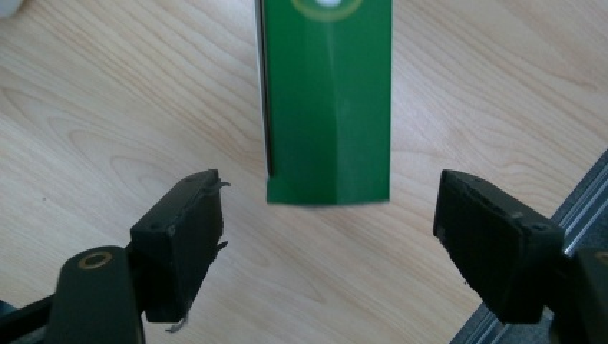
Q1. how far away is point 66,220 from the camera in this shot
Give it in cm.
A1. 20.7 centimetres.

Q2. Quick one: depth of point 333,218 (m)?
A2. 0.216 metres.

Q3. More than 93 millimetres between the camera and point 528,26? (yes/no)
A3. Yes.

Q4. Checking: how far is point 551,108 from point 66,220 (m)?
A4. 0.338 metres.

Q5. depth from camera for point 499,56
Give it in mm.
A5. 206 millimetres.

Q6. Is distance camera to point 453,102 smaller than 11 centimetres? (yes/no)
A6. No.

